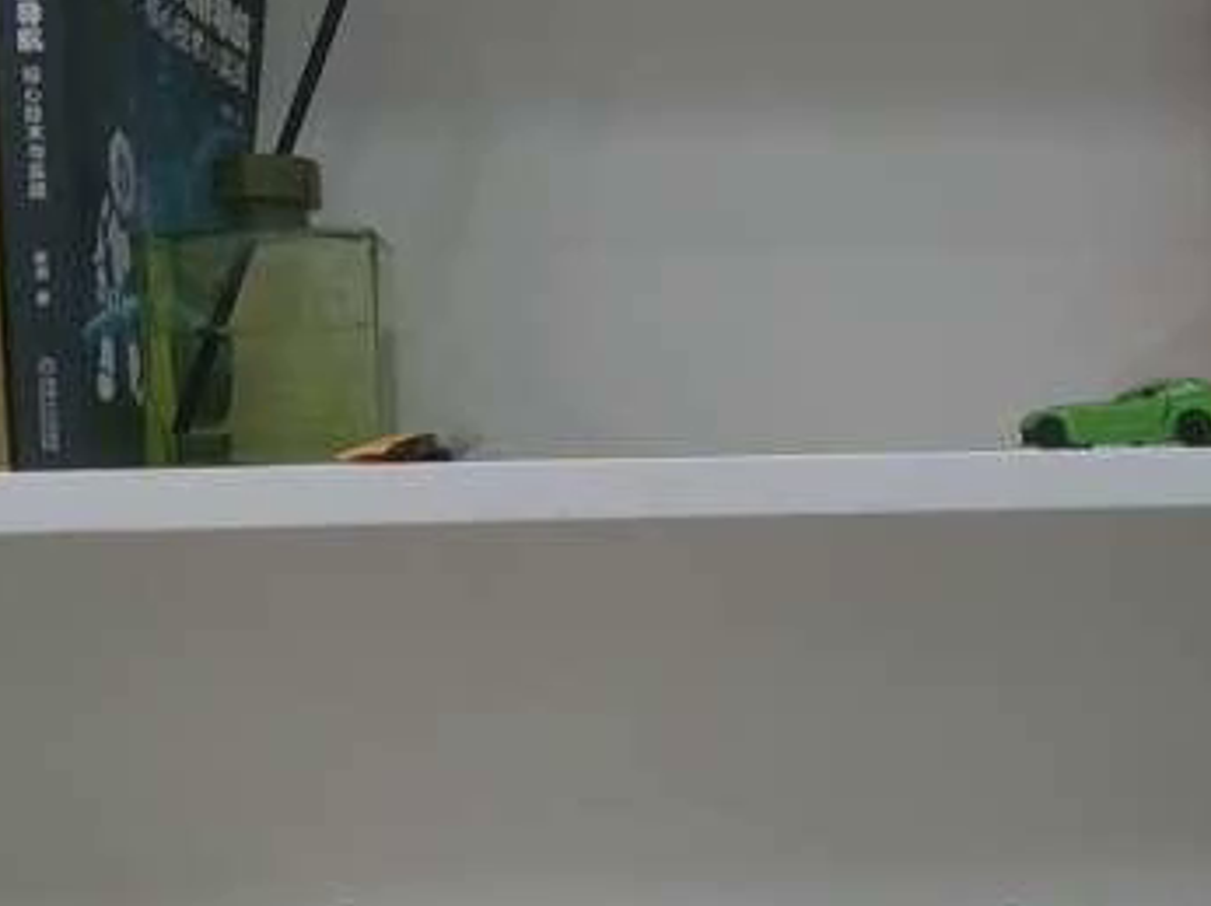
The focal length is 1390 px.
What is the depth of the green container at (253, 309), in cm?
51.5
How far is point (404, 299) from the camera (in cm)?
64.2
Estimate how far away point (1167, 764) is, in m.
0.691
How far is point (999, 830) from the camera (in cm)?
68.9
